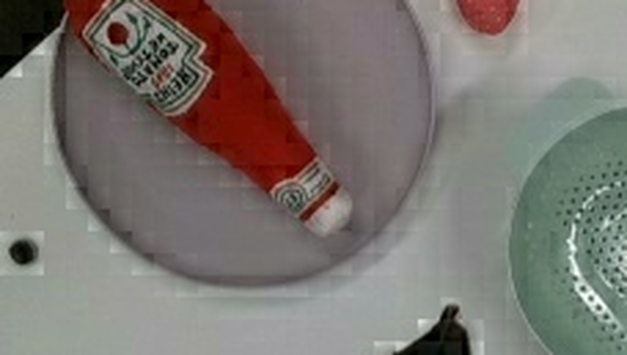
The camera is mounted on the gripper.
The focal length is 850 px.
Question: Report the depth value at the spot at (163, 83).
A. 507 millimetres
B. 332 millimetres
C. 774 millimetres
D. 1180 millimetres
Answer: A

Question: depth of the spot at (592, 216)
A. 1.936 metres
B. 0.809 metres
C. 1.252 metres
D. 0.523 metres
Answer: D

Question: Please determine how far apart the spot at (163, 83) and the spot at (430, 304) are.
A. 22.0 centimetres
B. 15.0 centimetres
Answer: A

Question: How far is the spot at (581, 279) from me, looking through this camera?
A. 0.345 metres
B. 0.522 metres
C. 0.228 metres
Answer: B

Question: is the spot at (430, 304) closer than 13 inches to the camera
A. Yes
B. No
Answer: B

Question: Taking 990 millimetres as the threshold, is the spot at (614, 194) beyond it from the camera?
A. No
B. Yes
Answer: A

